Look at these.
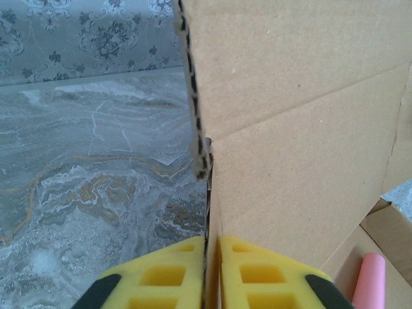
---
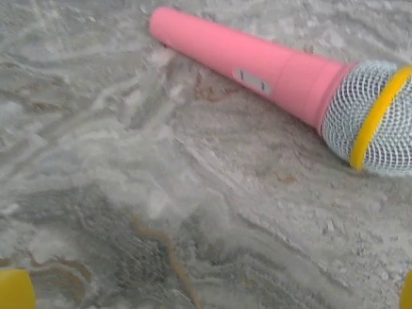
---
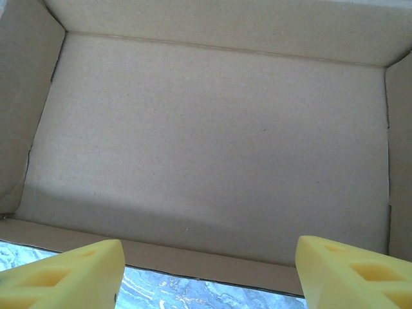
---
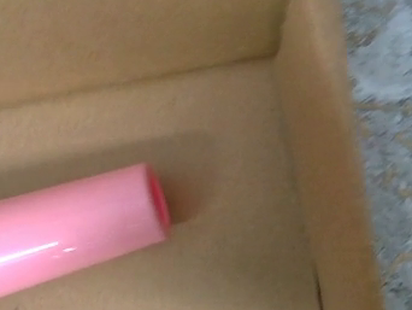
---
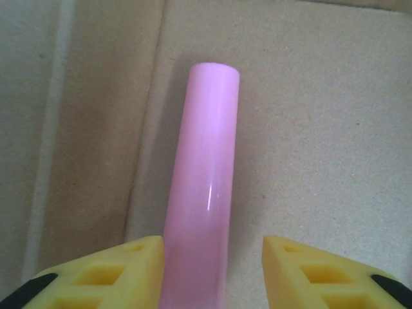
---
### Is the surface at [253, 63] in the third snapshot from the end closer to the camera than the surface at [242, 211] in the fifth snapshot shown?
no

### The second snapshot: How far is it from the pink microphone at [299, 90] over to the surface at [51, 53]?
169 mm

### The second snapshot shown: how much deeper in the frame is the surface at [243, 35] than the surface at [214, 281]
46 mm

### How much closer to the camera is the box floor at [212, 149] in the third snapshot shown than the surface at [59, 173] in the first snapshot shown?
32 mm

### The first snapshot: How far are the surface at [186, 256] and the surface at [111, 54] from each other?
291 mm

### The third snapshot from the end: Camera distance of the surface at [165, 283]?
171 mm

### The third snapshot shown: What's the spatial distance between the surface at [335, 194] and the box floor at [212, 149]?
95 mm

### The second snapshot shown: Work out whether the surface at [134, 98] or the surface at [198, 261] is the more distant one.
the surface at [134, 98]

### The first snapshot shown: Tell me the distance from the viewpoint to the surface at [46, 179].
215 mm

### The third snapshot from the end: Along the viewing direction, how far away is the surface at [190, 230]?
178 mm

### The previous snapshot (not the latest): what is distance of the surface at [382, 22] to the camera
137 mm

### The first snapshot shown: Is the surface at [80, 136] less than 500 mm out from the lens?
yes

